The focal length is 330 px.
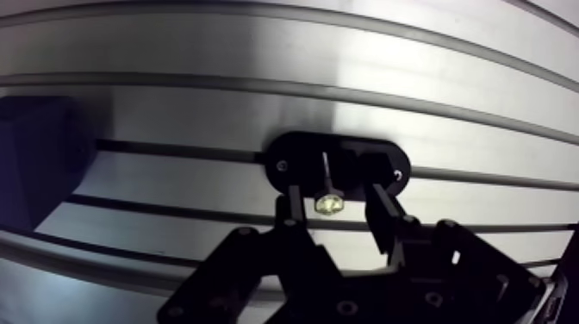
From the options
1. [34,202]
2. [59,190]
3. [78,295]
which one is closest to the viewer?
[34,202]

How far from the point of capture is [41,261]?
0.261 meters

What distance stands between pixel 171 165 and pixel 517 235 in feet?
1.083

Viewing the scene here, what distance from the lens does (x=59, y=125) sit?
197 mm

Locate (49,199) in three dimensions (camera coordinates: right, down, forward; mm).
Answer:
(-159, 24, 191)

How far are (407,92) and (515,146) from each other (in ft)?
0.392

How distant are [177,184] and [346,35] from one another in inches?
6.25

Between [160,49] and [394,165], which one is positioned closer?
[160,49]

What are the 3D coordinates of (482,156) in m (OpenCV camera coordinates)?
(0.166, -0.007, 0.231)

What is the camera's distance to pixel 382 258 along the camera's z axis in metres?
0.267

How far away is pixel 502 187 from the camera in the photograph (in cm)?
24.4

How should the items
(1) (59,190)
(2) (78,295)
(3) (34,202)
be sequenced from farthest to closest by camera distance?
(2) (78,295) → (1) (59,190) → (3) (34,202)

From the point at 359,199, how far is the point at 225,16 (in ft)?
0.502

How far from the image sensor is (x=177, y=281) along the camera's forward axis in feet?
0.901

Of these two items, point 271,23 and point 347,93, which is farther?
point 347,93

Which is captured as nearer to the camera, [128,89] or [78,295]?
[128,89]

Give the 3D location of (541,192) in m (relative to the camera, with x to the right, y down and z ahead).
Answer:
(0.260, 0.027, 0.248)

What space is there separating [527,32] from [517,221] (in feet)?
0.587

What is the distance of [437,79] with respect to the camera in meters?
0.209

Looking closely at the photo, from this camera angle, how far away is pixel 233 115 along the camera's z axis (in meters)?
0.218

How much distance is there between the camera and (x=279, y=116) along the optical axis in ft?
0.718

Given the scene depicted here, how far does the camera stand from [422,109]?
0.732 feet

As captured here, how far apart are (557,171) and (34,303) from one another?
0.574 metres
